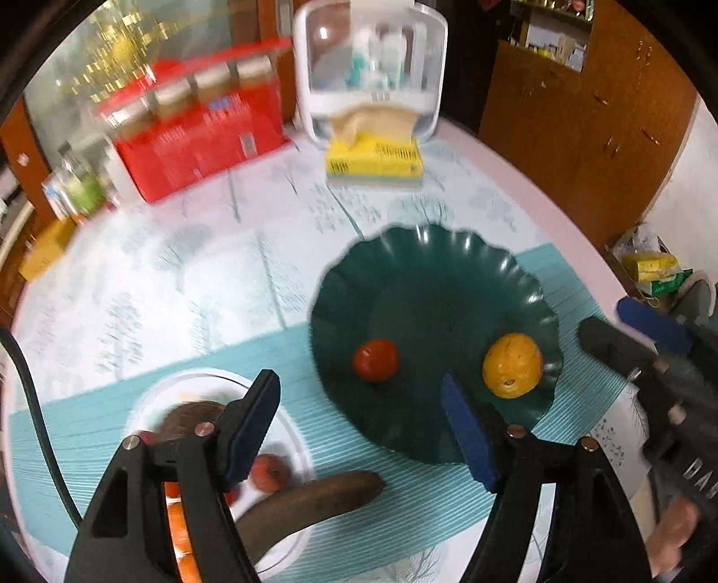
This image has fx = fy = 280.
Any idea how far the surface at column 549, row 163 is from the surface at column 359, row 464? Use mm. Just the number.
1924
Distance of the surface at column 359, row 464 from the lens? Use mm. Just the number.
189
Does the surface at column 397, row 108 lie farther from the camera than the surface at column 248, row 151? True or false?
false
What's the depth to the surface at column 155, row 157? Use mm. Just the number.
300
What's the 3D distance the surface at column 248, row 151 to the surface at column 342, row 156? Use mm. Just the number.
195
